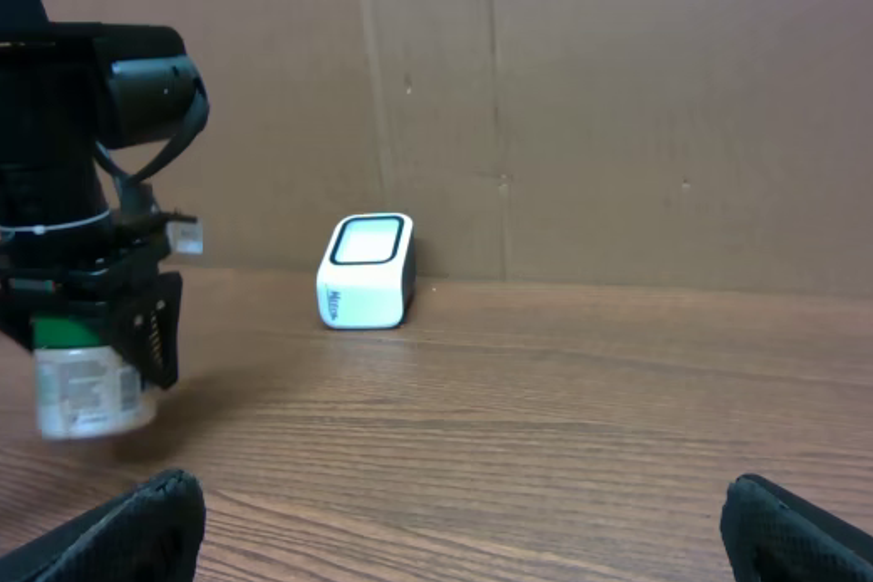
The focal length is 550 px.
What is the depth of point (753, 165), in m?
0.54
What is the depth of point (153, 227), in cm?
36.6
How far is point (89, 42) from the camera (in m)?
0.29
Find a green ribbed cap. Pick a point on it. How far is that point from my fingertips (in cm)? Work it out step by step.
Where the fingertips would meet: pixel (464, 499), depth ≈ 9.5 cm
Green ribbed cap: pixel (59, 332), depth ≈ 32.3 cm
Ahead = object depth - fingertip depth = 32.3 - 9.5 = 22.8 cm
Right of the fingertips ≈ -24.4 cm
Down from the fingertips ≈ -1.5 cm
Total distance = √(ahead² + right² + down²) = √(22.8² + (-24.4)² + (-1.5)²) = 33.4 cm
